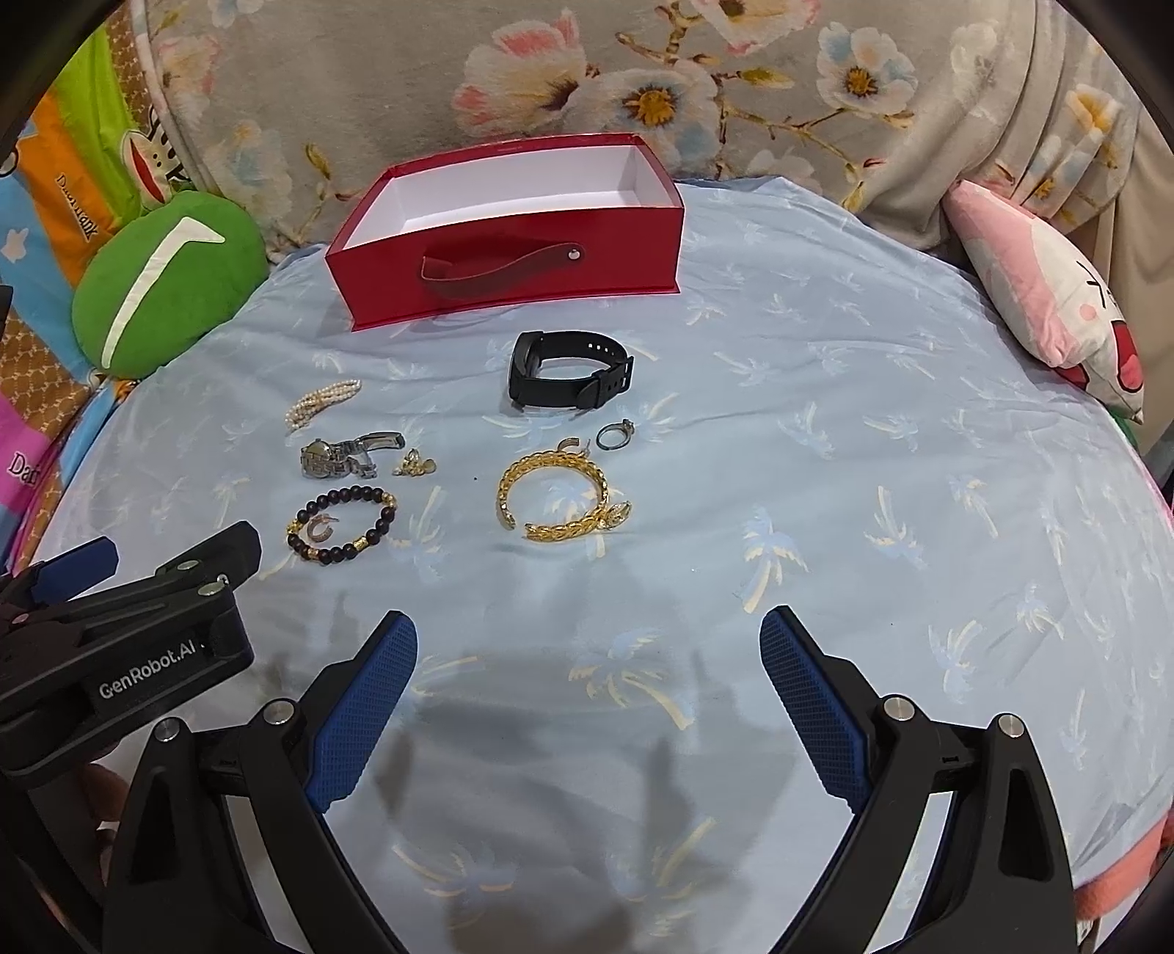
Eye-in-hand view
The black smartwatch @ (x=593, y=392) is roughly 8 centimetres across.
